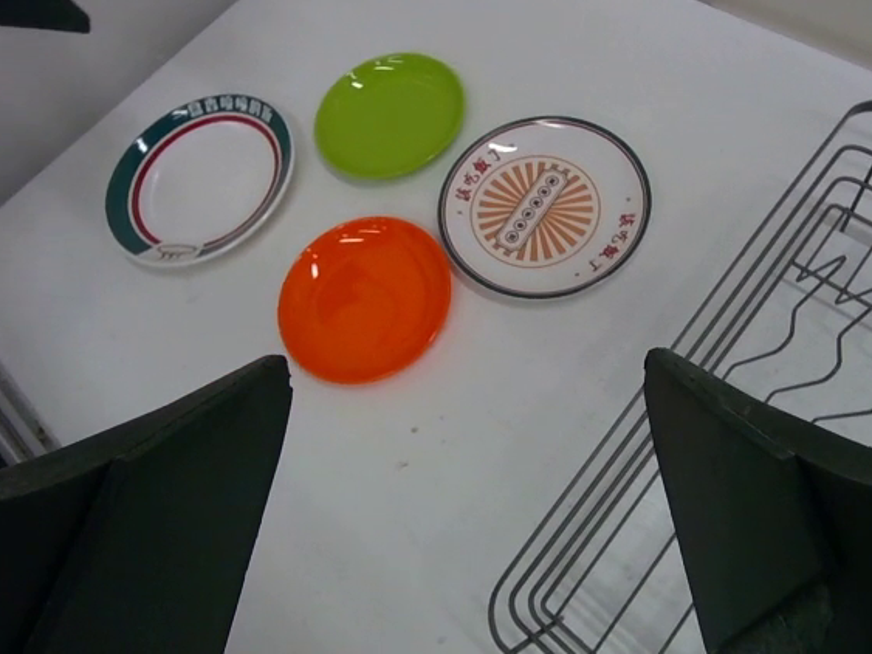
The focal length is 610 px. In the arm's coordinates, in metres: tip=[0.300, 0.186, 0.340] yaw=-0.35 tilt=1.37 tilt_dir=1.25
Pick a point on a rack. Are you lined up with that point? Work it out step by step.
Rack: at (841, 316)
Spot straight below the gripper: (554, 528)
Gap right in the picture ≈ 0.220 m
Gap up in the picture ≈ 0.137 m
Picture right, in the arm's axes = (cos(yaw), sin(yaw)) = (cos(-0.35), sin(-0.35)) = (0.939, -0.343)
Picture up, in the arm's axes = (-sin(yaw), cos(yaw)) = (0.343, 0.939)
Move = gap right · picture right + gap up · picture up = 0.220 · (0.939, -0.343) + 0.137 · (0.343, 0.939) = (0.254, 0.053) m
New position = tip + move = (0.300, 0.186) + (0.254, 0.053) = (0.554, 0.239) m
Distance to move = √(0.254² + 0.053²) = 0.259 m
Lined up (within 0.02 m)? 0.259 ≥ 0.02, so no
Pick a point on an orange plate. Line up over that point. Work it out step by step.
Orange plate: at (366, 293)
Spot straight below the gripper: (554, 528)
Gap right in the picture ≈ -0.147 m
Gap up in the picture ≈ 0.190 m
Picture right, in the arm's axes = (cos(yaw), sin(yaw)) = (cos(-0.35), sin(-0.35)) = (0.939, -0.343)
Picture up, in the arm's axes = (-sin(yaw), cos(yaw)) = (0.343, 0.939)
Move = gap right · picture right + gap up · picture up = -0.147 · (0.939, -0.343) + 0.190 · (0.343, 0.939) = (-0.073, 0.229) m
New position = tip + move = (0.300, 0.186) + (-0.073, 0.229) = (0.227, 0.415) m
Distance to move = √((-0.073)² + 0.229²) = 0.240 m
Lined up to begin with (within 0.02 m)? 0.240 ≥ 0.02, so no
